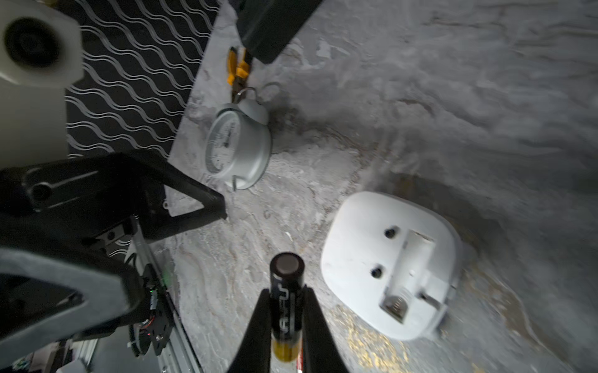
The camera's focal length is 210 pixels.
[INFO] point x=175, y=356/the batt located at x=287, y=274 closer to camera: the batt located at x=287, y=274
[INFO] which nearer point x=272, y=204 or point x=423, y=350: point x=423, y=350
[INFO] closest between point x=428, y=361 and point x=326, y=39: point x=428, y=361
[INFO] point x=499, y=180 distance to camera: 15.2 centimetres
